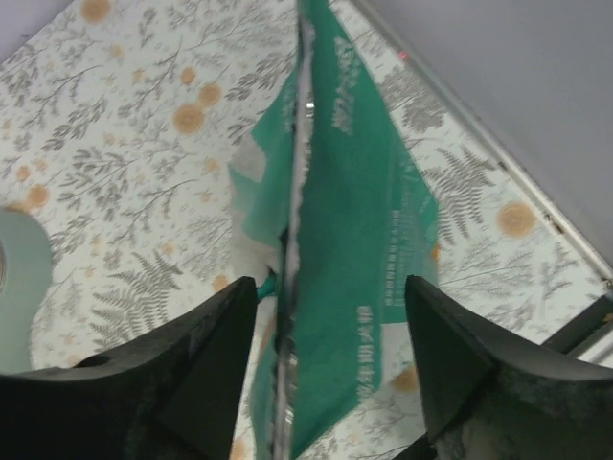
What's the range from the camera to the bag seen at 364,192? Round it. ~18 cm
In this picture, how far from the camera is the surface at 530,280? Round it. ~45 cm
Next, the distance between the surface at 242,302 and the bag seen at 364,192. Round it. ~9 cm
